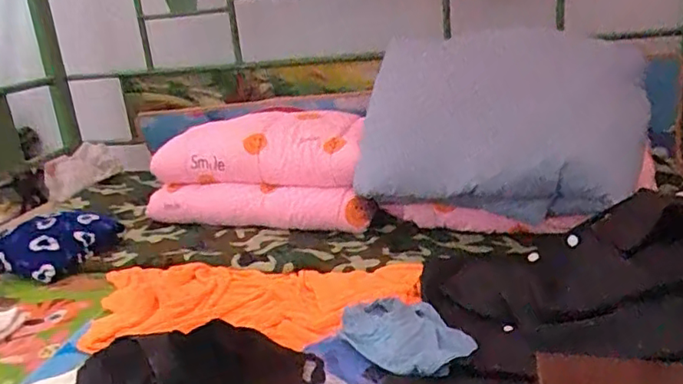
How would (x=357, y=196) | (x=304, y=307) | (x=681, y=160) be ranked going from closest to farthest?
(x=304, y=307), (x=357, y=196), (x=681, y=160)

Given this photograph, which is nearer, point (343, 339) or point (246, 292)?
point (343, 339)

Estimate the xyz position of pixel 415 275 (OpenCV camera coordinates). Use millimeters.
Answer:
(170, 191, 1312)

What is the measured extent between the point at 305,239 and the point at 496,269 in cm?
55.9

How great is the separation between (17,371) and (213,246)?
60.9 centimetres

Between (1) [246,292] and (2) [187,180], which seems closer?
(1) [246,292]

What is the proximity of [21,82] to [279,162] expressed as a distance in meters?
1.185

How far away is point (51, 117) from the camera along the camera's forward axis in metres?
2.643

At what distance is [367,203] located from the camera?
1601mm

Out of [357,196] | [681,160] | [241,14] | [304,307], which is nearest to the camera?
[304,307]

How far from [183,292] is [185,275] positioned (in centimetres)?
6.9

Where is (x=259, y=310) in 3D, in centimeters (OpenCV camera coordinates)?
(-17.7, 25.7, 123.9)

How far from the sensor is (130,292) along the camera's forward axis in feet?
4.374

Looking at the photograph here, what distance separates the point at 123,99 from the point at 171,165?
77.2cm

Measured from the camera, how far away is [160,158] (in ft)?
5.969

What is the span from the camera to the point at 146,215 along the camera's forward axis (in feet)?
6.095

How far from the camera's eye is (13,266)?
1.566 meters

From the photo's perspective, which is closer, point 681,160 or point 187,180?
point 187,180

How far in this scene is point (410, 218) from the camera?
1.575 metres

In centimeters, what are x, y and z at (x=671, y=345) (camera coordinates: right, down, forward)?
(45.7, 21.2, 79.0)

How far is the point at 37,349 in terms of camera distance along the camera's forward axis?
119.7 cm

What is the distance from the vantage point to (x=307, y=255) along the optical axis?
146.6cm

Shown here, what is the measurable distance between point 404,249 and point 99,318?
2.466 feet
